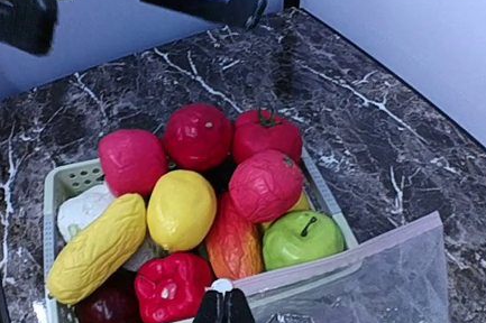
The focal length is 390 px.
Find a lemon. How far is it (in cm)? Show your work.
Location: (182, 204)
Edge pixels: (147, 210), (216, 210)
Size in pixels = 216 - 147 = 69 px
Physical size ≈ 6.2 cm
Distance = focal length · physical size / size in pixels = 390 · 6.2 / 69 = 35.0 cm
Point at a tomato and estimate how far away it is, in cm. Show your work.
Location: (259, 131)
Edge pixels: (234, 136), (301, 136)
Size in pixels = 301 - 234 = 67 px
Physical size ≈ 7.1 cm
Distance = focal length · physical size / size in pixels = 390 · 7.1 / 67 = 41.3 cm
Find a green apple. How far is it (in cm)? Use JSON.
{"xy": [304, 236], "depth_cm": 33.5}
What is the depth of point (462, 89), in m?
0.561
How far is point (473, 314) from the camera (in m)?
0.338
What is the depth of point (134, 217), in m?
0.326
